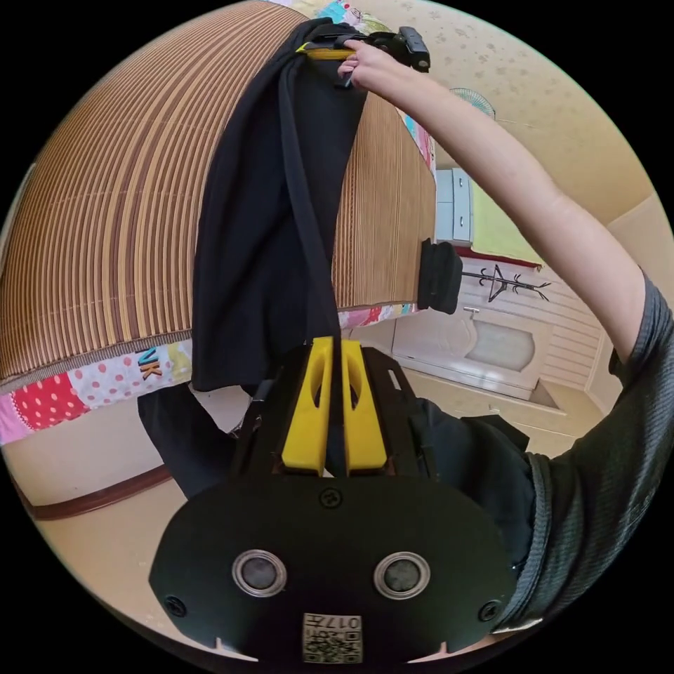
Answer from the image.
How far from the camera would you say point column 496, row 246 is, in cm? 177.3
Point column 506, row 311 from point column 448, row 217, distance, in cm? 156.2
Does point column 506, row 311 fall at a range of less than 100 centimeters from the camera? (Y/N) N
